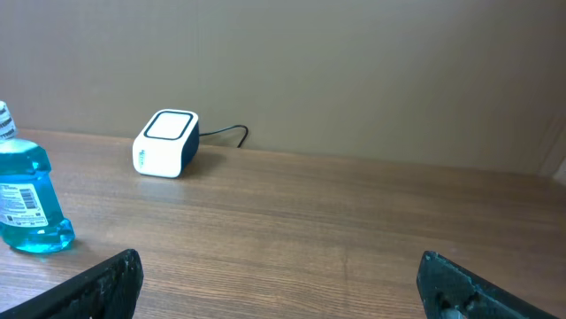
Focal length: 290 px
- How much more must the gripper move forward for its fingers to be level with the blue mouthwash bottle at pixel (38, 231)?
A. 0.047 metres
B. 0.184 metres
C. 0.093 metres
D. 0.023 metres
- B
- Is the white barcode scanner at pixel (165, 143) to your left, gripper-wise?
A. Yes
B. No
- A
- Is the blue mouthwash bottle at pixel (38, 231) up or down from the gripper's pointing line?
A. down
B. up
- A
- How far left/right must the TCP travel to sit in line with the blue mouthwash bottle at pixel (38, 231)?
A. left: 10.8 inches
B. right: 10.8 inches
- A
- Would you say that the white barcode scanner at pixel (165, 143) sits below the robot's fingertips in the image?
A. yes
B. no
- B
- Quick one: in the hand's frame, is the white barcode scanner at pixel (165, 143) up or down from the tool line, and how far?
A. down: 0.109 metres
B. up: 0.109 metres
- A
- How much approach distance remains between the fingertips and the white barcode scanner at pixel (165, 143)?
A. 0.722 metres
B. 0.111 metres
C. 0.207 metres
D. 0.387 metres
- D
